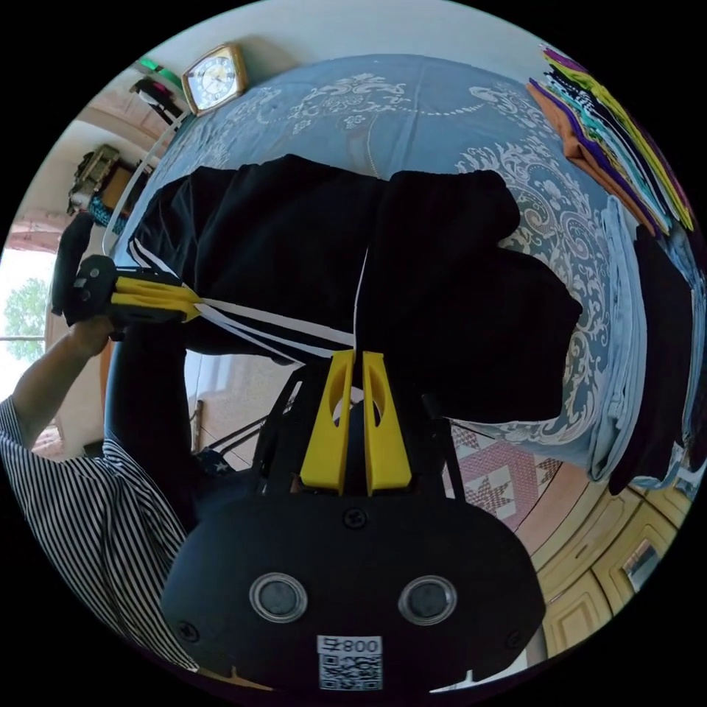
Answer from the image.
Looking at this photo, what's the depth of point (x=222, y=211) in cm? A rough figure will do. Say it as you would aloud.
Twenty-four centimetres

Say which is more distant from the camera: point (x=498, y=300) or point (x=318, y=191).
Point (x=318, y=191)

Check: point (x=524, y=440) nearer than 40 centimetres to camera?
Yep

